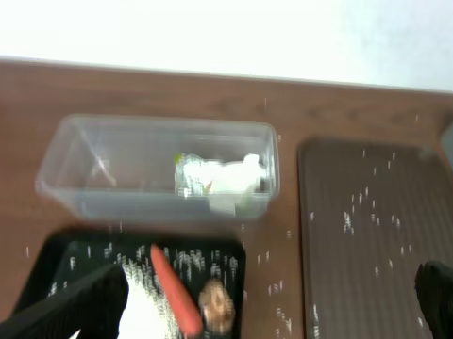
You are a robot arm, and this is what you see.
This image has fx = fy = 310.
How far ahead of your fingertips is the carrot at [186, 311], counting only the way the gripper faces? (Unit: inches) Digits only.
8.0
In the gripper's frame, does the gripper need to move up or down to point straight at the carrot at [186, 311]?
down
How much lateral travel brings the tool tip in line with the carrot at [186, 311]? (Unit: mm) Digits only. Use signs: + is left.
112
